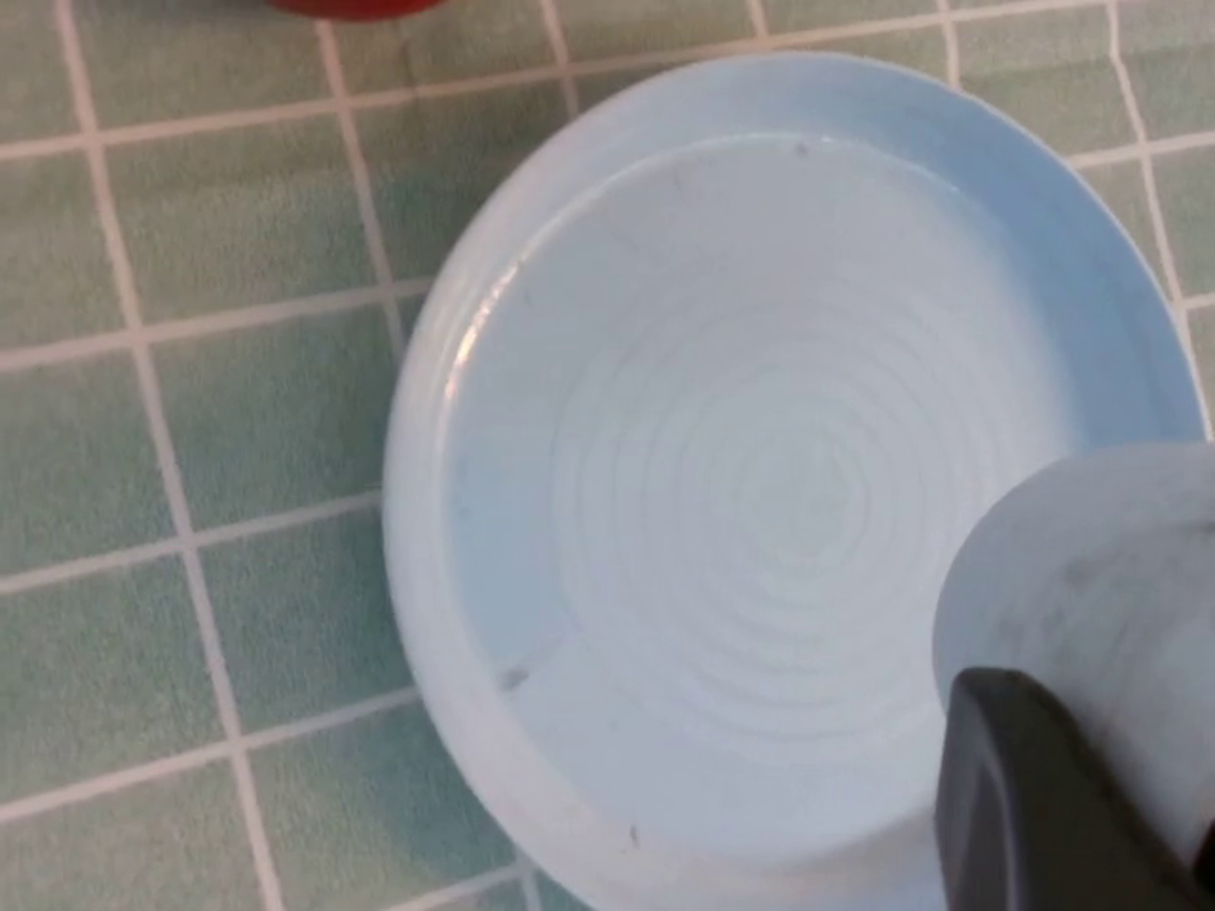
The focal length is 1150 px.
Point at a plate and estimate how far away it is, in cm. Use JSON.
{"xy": [760, 475], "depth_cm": 28.3}
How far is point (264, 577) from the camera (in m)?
0.254
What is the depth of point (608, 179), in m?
0.279
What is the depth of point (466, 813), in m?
0.258
